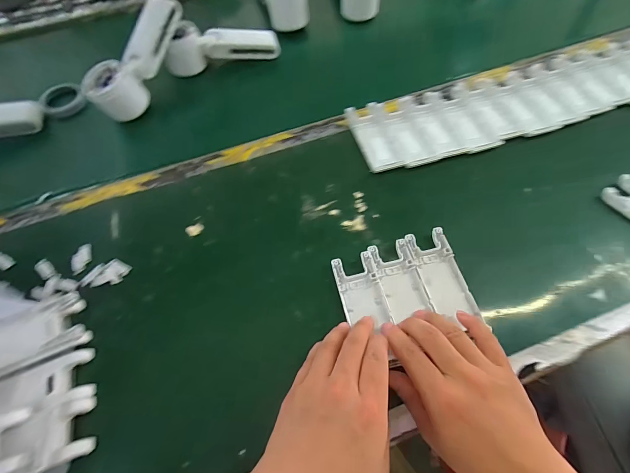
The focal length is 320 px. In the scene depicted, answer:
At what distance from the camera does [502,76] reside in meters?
0.438

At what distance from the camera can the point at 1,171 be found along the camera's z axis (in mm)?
475

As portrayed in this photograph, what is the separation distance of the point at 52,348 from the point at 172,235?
135mm

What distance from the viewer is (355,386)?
20.9 centimetres

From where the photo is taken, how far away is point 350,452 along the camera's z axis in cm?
18.5

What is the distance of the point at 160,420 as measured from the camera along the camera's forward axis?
25.1cm

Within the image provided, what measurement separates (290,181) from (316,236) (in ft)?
0.255

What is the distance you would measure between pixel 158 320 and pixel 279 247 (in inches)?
5.10

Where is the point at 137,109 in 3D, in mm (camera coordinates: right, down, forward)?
(-242, -174, 435)

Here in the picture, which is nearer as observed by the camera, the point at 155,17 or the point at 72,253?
the point at 72,253

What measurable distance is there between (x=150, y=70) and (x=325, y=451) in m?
0.491

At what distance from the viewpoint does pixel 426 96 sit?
420 millimetres

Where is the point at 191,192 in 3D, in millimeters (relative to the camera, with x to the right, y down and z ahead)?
(-143, -51, 370)

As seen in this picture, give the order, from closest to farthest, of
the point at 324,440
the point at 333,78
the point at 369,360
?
the point at 324,440
the point at 369,360
the point at 333,78

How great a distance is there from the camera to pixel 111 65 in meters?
0.409

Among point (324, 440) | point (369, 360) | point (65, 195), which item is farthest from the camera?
point (65, 195)

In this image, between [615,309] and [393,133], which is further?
[393,133]

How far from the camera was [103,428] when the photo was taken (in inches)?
9.66

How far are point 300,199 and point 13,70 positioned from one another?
0.806 metres

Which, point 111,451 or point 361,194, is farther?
point 361,194

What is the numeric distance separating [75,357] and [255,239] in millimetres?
183

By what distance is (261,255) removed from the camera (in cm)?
32.5

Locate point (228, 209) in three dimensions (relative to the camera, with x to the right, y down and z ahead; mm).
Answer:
(-96, -30, 355)
